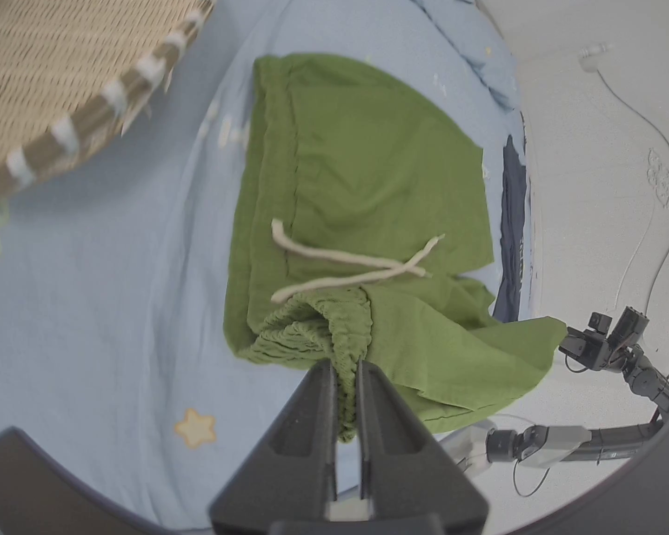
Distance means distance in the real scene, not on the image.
- how far apart the point at (244, 121) and the point at (246, 56)
- Approx. 2.8 in
- how far apart the point at (506, 282) and the point at (354, 88)
- Approx. 23.5 in
- how far apart the point at (361, 127) and the point at (296, 258)
- Approx. 6.3 in
- Need depth of the point at (506, 282) from the camera.
- Approx. 21.7 in
- Please tell me the depth of the point at (361, 127) as seen from the camera.
- Approx. 9.1 in
- Give the depth of the point at (244, 121) relative to the camera.
- Approx. 6.8 in
